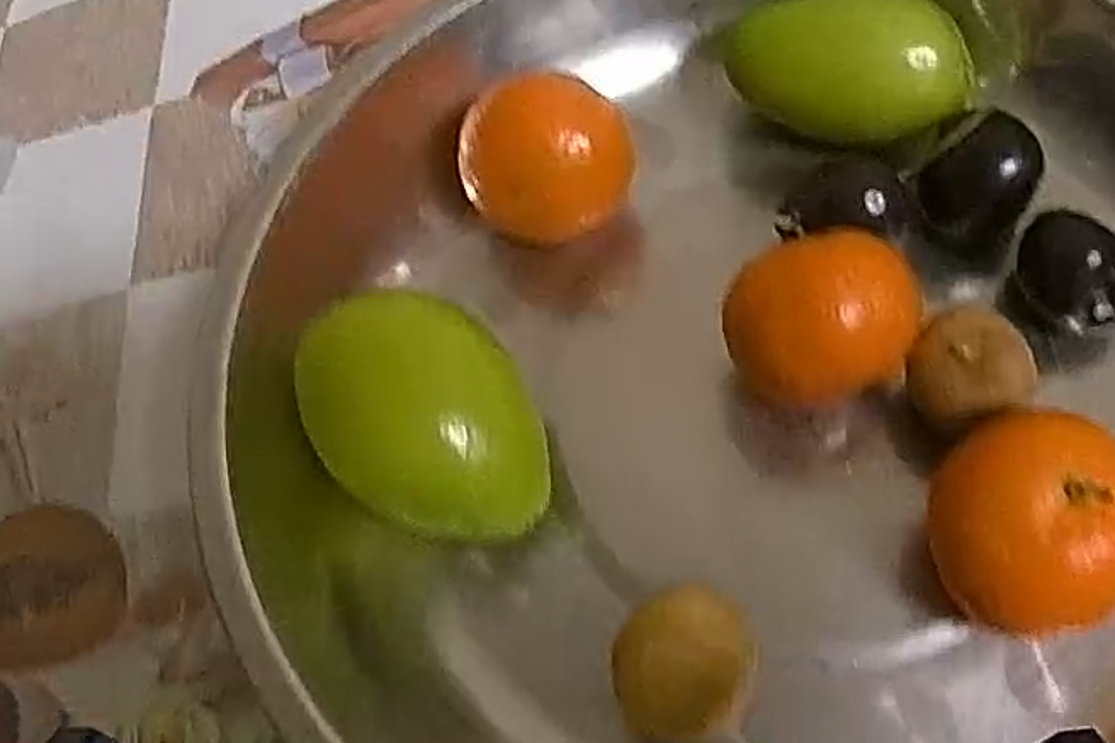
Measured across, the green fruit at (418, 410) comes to 4 centimeters.
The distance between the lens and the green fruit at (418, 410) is 18 centimeters.
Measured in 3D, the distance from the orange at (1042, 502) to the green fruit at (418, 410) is 11 centimeters.
